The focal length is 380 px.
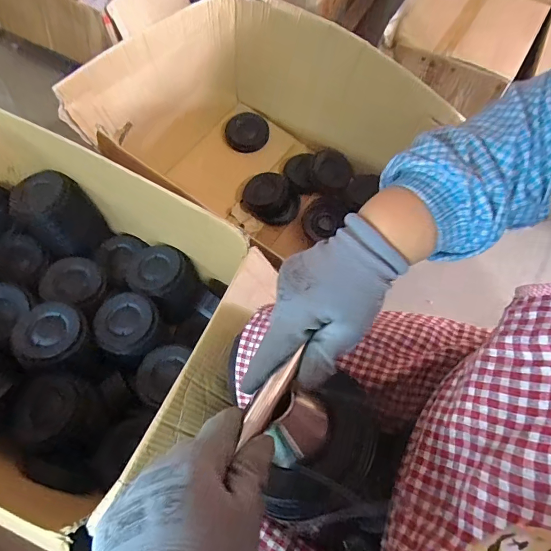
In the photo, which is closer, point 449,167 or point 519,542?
point 519,542

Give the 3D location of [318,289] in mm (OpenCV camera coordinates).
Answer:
(31, 10, 277)

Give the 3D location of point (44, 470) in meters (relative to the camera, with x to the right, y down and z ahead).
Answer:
(-0.370, 0.312, 0.613)

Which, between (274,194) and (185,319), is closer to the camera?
(185,319)

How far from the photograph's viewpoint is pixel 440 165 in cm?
27.8

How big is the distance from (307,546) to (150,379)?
45.1 centimetres

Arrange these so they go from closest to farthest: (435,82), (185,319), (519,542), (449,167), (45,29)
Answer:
(519,542)
(449,167)
(185,319)
(435,82)
(45,29)

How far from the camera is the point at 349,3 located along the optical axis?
1763 mm

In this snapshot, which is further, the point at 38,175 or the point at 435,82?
the point at 435,82

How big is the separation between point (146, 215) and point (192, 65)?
41.1cm

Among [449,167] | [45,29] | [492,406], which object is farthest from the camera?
[45,29]

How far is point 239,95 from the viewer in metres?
1.073

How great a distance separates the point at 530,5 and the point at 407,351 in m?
1.688

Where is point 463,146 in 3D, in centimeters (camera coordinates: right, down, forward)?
(13.9, -9.5, 28.3)

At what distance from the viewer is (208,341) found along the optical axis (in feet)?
1.761

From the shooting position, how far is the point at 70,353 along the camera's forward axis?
0.695m

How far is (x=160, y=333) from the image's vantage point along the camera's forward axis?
76.1cm

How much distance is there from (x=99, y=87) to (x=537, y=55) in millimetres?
1614

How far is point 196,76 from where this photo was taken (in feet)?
3.162

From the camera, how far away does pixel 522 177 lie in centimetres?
27.8

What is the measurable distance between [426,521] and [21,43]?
7.490 ft

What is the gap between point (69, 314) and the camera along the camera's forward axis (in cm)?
70.5

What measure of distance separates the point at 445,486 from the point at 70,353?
659 millimetres
